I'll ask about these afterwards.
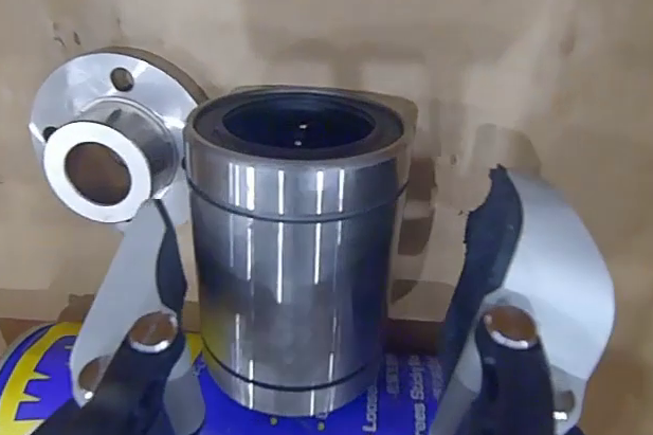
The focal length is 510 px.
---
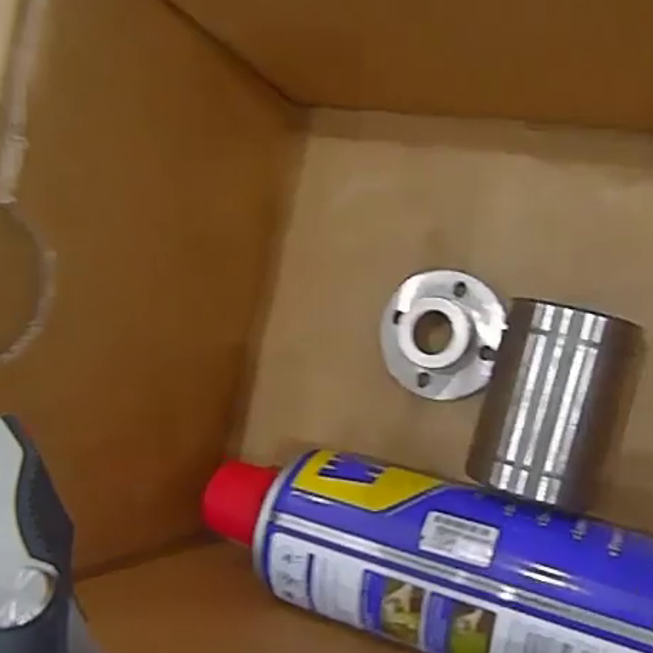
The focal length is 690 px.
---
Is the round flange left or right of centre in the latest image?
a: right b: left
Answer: a
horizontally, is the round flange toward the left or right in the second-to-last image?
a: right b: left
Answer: b
